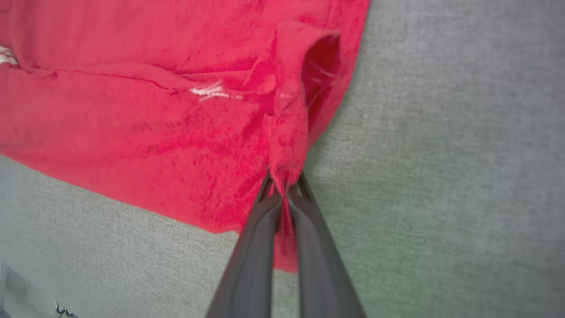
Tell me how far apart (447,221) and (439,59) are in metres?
0.070

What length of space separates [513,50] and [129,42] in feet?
0.680

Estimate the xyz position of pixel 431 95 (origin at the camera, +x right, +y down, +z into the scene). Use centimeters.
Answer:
(6.5, -2.6, 9.2)

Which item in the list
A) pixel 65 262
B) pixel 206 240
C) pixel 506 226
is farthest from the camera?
pixel 65 262

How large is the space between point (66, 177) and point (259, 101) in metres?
0.161

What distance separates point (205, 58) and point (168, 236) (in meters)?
0.107

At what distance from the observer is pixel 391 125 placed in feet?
0.314

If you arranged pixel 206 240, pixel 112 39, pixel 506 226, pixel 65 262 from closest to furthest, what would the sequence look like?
pixel 506 226 < pixel 206 240 < pixel 112 39 < pixel 65 262

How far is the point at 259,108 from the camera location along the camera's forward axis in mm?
107

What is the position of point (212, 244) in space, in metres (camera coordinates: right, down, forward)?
(-0.038, 0.049, 0.120)

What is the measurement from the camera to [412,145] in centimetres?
9.3

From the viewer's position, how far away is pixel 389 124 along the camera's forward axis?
96 mm

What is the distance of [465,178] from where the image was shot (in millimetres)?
88

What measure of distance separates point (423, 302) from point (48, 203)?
0.264 m

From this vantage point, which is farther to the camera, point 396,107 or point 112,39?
point 112,39

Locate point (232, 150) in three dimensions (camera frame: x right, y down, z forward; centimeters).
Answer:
(-2.6, -0.3, 11.4)

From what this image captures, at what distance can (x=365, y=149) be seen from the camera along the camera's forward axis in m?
0.098

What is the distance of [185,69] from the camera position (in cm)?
12.4

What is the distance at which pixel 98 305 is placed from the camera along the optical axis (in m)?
0.155

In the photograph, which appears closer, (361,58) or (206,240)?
(361,58)

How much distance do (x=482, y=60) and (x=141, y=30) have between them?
7.38 inches

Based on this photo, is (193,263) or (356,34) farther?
(193,263)

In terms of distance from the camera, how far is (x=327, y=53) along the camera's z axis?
94 mm
